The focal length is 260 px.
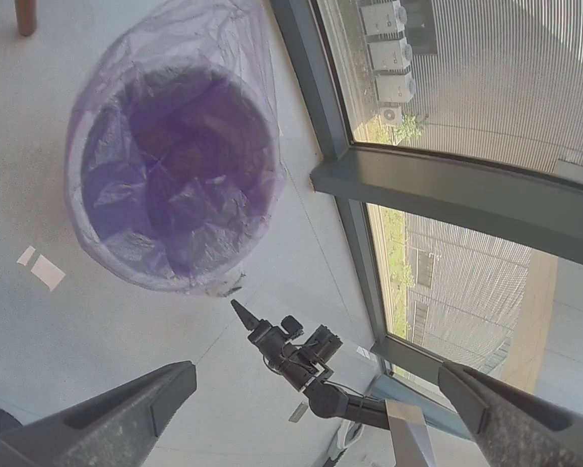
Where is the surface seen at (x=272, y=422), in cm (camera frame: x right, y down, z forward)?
(-8.9, 80.8, 96.7)

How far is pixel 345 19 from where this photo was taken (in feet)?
1.576

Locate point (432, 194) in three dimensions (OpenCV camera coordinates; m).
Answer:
(0.291, -0.083, 0.498)

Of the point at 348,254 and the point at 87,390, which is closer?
the point at 87,390

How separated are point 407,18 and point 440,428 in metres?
2.555

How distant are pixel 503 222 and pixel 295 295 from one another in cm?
61.8

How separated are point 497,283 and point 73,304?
115.2 centimetres

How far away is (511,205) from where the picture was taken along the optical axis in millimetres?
409

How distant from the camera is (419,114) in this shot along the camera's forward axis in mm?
546

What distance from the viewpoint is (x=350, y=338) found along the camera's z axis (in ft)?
4.348

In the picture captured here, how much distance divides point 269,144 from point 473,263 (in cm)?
80.5

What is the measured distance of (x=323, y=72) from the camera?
22.40 inches

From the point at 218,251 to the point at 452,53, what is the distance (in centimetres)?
56.1

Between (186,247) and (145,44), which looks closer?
(145,44)

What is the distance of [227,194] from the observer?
0.301 metres

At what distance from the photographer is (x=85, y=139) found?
0.160 metres

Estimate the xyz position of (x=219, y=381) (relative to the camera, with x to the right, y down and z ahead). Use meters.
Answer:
(-0.210, 0.418, 0.674)

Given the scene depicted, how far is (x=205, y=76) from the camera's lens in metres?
0.212

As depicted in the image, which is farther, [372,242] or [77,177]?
[372,242]

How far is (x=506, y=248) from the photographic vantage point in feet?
2.051

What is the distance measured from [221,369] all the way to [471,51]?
3.143 feet

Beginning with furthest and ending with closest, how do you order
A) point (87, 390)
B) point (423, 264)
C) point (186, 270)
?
point (423, 264), point (87, 390), point (186, 270)

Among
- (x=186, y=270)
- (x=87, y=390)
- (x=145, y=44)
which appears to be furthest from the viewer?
(x=87, y=390)
